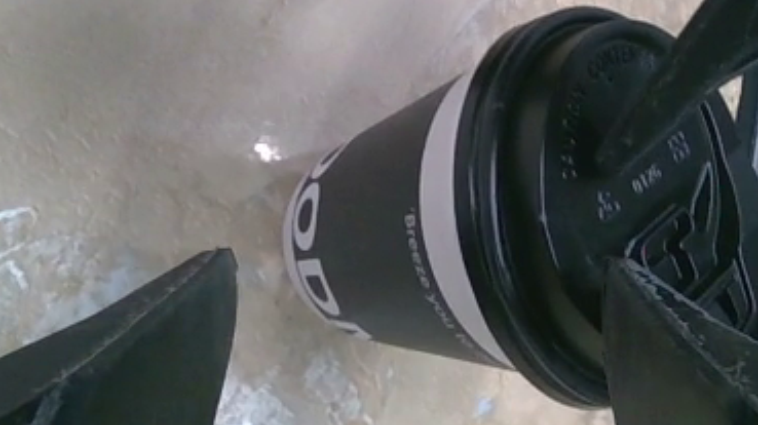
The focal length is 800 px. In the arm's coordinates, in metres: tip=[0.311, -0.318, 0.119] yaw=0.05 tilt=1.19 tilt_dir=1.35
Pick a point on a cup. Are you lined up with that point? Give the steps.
Cup: pixel (395, 239)
Going straight down, the gripper lands at: (222, 303)
Gap right in the picture ≈ 0.012 m
Gap up in the picture ≈ 0.010 m
Picture right, in the arm's axes = (cos(yaw), sin(yaw)) = (cos(0.05), sin(0.05)) = (0.999, 0.050)
Picture up, in the arm's axes = (-sin(yaw), cos(yaw)) = (-0.050, 0.999)
Move = gap right × picture right + gap up × picture up = 0.012 × (0.999, 0.050) + 0.010 × (-0.050, 0.999) = (0.011, 0.011) m
New position = tip + move = (0.311, -0.318) + (0.011, 0.011) = (0.322, -0.307) m
Distance to move = √(0.011² + 0.011²) = 0.016 m
Lined up (within 0.02 m)? 0.016 < 0.02, so yes
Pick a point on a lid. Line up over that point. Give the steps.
Lid: pixel (611, 198)
Going straight down, the gripper lands at: (222, 303)
Gap right in the picture ≈ 0.039 m
Gap up in the picture ≈ 0.017 m
Picture right, in the arm's axes = (cos(yaw), sin(yaw)) = (cos(0.05), sin(0.05)) = (0.999, 0.050)
Picture up, in the arm's axes = (-sin(yaw), cos(yaw)) = (-0.050, 0.999)
Move = gap right × picture right + gap up × picture up = 0.039 × (0.999, 0.050) + 0.017 × (-0.050, 0.999) = (0.038, 0.019) m
New position = tip + move = (0.311, -0.318) + (0.038, 0.019) = (0.349, -0.299) m
Distance to move = √(0.038² + 0.019²) = 0.042 m
Lined up before moving (within 0.02 m)? 0.042 ≥ 0.02, so no
